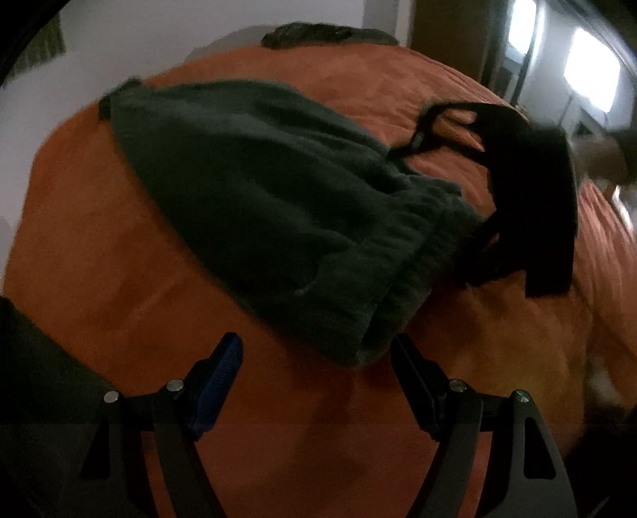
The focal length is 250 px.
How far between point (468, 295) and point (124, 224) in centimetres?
39.8

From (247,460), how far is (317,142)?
1.022 ft

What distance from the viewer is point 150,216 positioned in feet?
0.78

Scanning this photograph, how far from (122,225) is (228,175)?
0.16 m

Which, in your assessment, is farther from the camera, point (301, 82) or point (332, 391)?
point (301, 82)

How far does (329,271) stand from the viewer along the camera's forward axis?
178mm

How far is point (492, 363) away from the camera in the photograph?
179 mm

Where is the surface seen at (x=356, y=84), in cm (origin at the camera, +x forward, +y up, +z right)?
(41.2, 38.8, 8.1)

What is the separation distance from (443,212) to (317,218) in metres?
0.11

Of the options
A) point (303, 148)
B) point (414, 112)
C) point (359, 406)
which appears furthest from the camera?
point (414, 112)

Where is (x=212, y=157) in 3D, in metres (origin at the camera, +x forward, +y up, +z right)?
(0.229, 0.119, -0.115)

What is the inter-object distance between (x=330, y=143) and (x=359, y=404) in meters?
0.26

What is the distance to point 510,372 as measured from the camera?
0.17 metres

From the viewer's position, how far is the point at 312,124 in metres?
0.28

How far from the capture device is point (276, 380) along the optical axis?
0.17 m

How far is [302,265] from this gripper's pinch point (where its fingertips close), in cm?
6.9

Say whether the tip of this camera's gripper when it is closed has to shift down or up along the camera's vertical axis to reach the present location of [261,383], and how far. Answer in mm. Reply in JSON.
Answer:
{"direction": "down", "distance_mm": 54}

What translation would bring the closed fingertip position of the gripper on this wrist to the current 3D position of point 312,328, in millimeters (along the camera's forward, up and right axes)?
(42, -9, -4)

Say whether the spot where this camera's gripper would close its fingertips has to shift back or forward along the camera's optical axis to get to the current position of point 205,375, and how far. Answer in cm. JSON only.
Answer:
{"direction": "back", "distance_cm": 4.6}

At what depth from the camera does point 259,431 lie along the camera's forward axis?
0.498ft

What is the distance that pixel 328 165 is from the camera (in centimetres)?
21.7

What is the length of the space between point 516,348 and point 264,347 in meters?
0.25

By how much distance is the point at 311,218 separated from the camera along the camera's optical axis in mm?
204

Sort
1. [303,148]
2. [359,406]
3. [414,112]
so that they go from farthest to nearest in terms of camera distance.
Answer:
[414,112], [303,148], [359,406]

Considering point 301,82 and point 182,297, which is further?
point 301,82

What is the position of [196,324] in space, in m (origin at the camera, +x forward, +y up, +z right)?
(0.187, -0.049, -0.104)

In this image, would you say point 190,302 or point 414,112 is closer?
point 190,302
